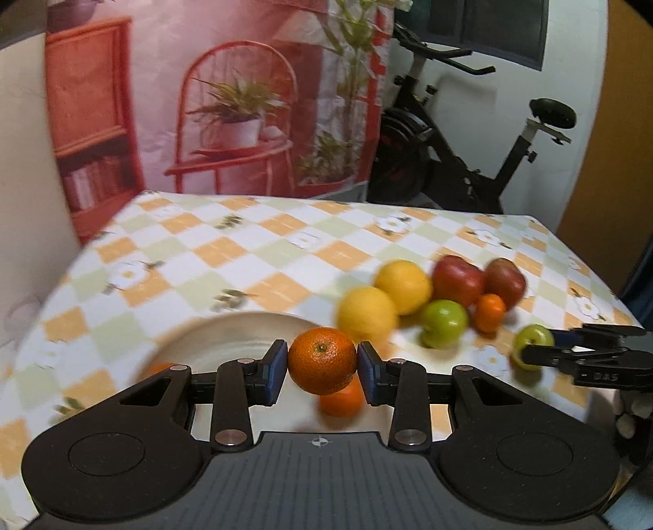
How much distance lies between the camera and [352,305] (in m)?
0.249

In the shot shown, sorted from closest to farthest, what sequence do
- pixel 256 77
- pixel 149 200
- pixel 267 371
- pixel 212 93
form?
pixel 267 371 < pixel 149 200 < pixel 212 93 < pixel 256 77

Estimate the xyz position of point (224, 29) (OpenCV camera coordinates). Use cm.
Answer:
(-25.4, -65.2, 58.2)

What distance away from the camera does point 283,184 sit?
105.7 centimetres

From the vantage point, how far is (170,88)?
58.7 cm

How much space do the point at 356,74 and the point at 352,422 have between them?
1.208 metres

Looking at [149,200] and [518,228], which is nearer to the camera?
[149,200]

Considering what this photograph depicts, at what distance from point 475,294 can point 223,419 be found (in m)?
0.290

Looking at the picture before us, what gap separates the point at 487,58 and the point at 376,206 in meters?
1.282

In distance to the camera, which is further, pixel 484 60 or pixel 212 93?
pixel 484 60

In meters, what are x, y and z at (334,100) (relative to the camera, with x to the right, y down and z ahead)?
(0.054, -0.660, 1.012)

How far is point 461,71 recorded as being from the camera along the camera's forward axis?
117.0cm

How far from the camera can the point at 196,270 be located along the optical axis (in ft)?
1.129

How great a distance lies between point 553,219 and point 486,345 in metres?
1.356

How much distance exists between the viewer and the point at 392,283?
0.287 metres

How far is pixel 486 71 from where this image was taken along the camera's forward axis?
102.7cm

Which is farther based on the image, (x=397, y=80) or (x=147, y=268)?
(x=397, y=80)

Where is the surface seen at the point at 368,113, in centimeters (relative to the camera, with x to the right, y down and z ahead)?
(20.8, -70.0, 117.5)

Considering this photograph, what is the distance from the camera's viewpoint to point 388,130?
1.311 m

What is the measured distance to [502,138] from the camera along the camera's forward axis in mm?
1185

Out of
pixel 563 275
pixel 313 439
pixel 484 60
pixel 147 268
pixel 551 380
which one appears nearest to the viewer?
pixel 313 439

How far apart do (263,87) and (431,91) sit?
0.783 m

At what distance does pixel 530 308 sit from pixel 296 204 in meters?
0.401
